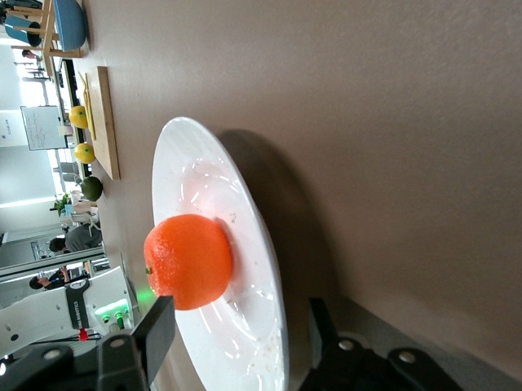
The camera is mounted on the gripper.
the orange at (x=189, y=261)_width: 6.5 cm
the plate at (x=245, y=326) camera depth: 24.7 cm
